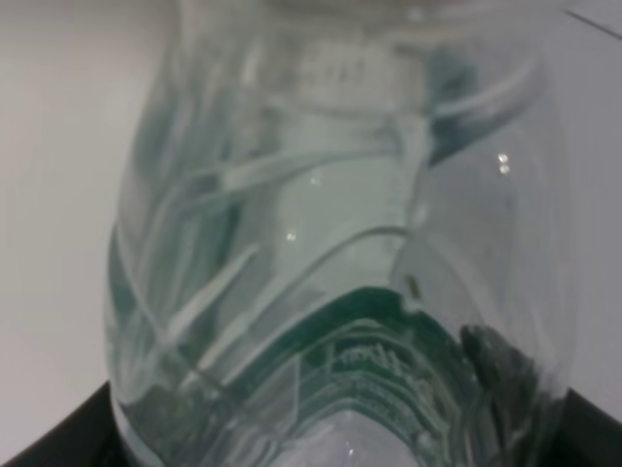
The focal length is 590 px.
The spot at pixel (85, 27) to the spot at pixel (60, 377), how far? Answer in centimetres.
16.9 cm
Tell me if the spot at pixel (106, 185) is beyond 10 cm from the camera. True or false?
true
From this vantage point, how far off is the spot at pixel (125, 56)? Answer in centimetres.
22.4 cm
